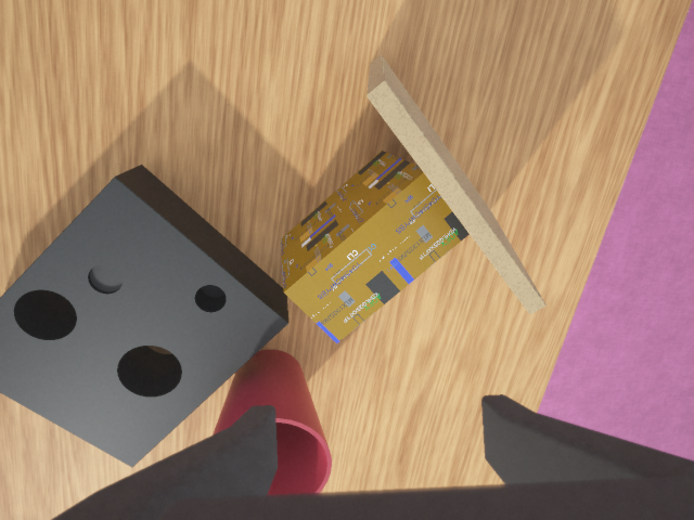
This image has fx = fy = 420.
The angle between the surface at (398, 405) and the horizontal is 0 degrees.
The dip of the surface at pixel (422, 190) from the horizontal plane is 0 degrees.
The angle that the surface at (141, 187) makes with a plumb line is 0 degrees.
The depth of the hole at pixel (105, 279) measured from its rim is 0.3 cm.
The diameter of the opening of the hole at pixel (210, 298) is 2.0 cm.
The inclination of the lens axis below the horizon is 68 degrees.
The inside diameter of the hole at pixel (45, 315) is 3.5 cm.
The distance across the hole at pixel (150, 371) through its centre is 4.1 cm.
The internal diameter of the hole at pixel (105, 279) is 2.0 cm.
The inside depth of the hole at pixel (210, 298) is 2.3 cm.
